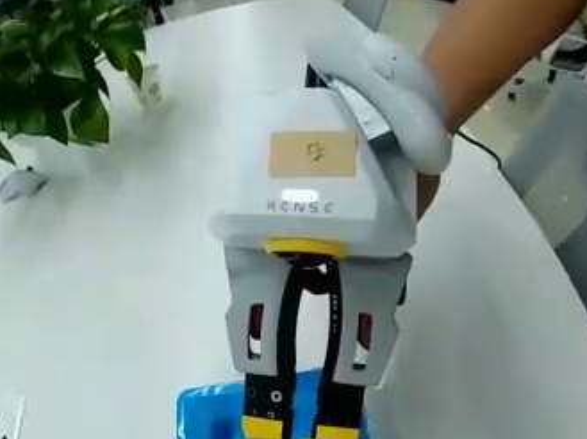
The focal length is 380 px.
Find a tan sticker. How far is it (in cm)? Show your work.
Location: (327, 152)
Endpoints: (270, 154), (355, 154)
Span in pixels = 355 - 270 = 85 px
True span ≈ 2.5 cm
Depth = focal length * true span / span in pixels = 380 * 2.5 / 85 = 11.2 cm
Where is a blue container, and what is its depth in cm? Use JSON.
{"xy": [207, 411], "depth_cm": 25.6}
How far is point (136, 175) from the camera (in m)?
0.518
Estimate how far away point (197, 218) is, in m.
0.431
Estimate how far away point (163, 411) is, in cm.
28.8
